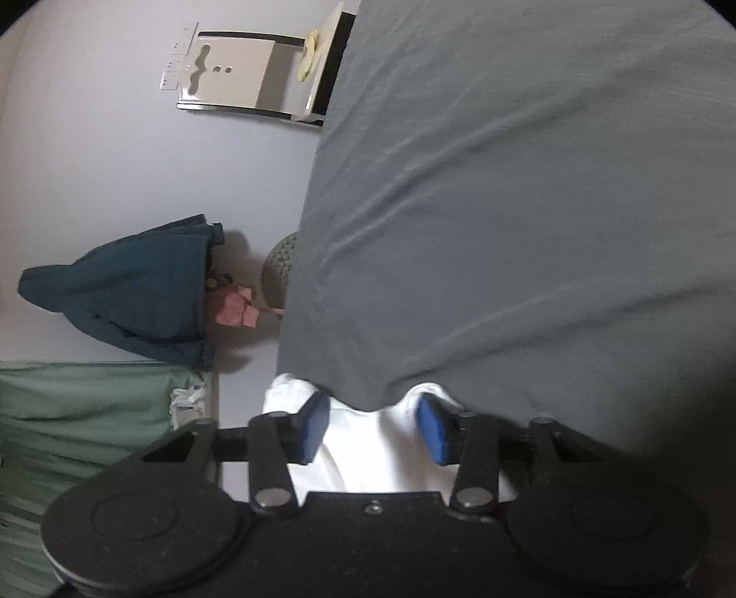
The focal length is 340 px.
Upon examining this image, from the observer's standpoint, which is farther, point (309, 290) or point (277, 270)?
point (277, 270)

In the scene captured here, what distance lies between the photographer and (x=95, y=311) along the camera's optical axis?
38.24 inches

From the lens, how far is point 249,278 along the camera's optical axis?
1545 mm

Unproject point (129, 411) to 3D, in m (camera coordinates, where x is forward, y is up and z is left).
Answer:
(1.130, -0.389, 1.025)

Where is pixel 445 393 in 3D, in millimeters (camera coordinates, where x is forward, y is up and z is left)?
(126, -29, -27)

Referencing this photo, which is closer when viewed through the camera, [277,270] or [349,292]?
[349,292]

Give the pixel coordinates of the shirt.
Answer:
(368, 451)

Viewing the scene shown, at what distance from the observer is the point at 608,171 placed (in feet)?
0.234

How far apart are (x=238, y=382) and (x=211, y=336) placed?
31.2 cm

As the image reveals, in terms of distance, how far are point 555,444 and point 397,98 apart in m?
0.215

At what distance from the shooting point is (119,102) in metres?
0.920

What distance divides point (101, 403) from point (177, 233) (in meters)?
0.769

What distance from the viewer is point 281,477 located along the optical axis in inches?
2.43

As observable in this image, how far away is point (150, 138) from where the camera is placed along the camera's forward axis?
106.8 centimetres

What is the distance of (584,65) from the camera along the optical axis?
0.070 meters

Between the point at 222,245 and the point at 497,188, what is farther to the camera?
the point at 222,245

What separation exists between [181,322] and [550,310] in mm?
1291

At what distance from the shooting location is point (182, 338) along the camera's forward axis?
116.9 centimetres
